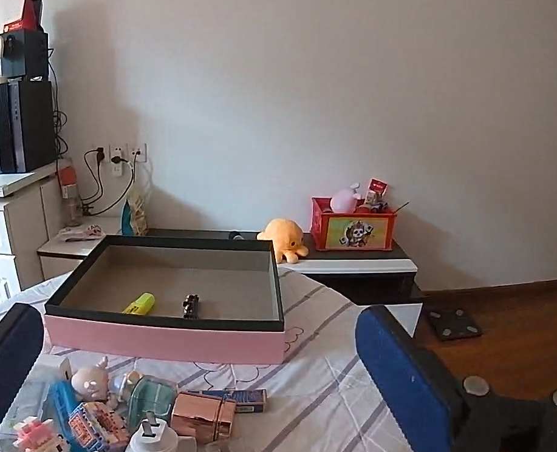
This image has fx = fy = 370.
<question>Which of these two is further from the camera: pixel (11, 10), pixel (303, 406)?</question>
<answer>pixel (11, 10)</answer>
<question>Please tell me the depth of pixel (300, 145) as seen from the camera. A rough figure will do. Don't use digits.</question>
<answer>sixty-three inches</answer>
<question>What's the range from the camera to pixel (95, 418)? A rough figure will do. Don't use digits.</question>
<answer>ten inches</answer>
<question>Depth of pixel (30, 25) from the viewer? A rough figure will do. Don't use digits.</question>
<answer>forty-four inches</answer>
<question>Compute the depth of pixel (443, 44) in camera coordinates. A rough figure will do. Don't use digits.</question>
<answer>sixty inches</answer>
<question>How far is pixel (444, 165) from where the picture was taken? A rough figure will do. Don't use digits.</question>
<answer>sixty-six inches</answer>
